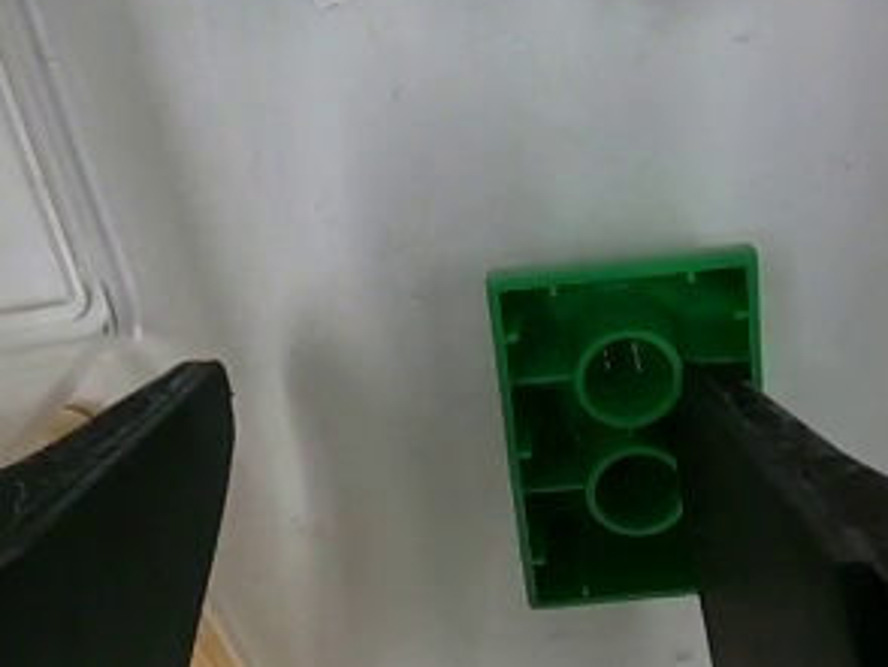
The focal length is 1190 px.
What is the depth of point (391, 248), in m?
0.164
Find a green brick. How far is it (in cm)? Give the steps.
Pixel: (599, 339)
Edges: (621, 262), (654, 596)
Size in the image = √((654 − 621)² + (596 − 262)²) = 336 px
Real size ≈ 4.5 cm
Distance = focal length × real size / size in the image = 1190 × 4.5 / 336 = 15.9 cm
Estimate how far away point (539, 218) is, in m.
0.160
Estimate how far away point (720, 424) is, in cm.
12.5
